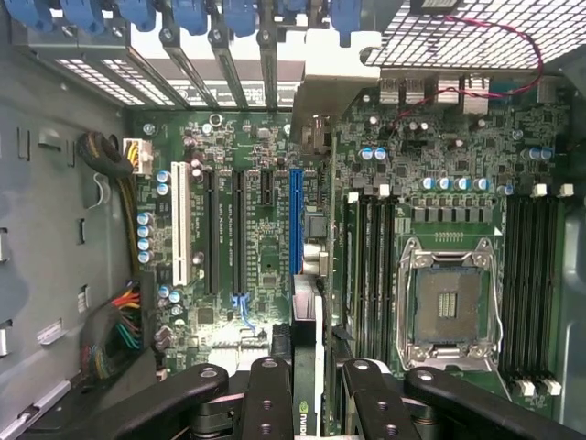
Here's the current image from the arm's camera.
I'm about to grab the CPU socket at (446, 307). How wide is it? 7.9 cm.
